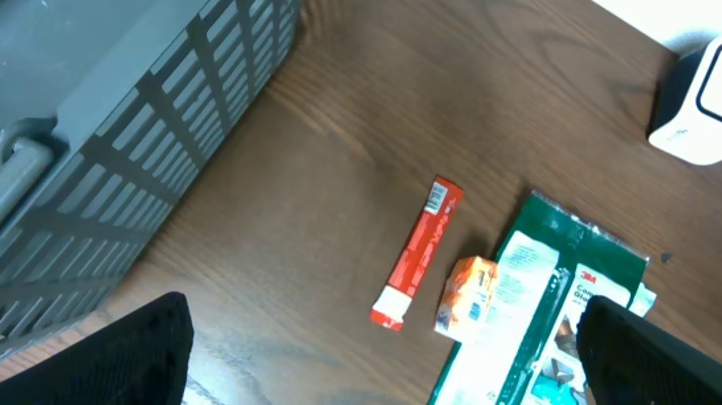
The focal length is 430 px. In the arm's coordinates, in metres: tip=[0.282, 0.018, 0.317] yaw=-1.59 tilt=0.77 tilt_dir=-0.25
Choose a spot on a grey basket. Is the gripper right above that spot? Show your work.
Grey basket: at (149, 114)
Spot straight below the gripper: (312, 298)
Gap right in the picture: about -0.100 m
Gap up in the picture: about 0.094 m
Picture right, in the arm's axes = (cos(yaw), sin(yaw)) = (cos(-1.59), sin(-1.59)) = (-0.019, -1.000)
Picture up, in the arm's axes = (-sin(yaw), cos(yaw)) = (1.000, -0.019)
Move = gap right * picture right + gap up * picture up = -0.100 * (-0.019, -1.000) + 0.094 * (1.000, -0.019) = (0.096, 0.098) m
New position = tip + move = (0.282, 0.018) + (0.096, 0.098) = (0.378, 0.116) m
Length of the move = sqrt(0.096^2 + 0.098^2) = 0.137 m
Lined up (within 0.02 m)? 0.137 >= 0.02, so no
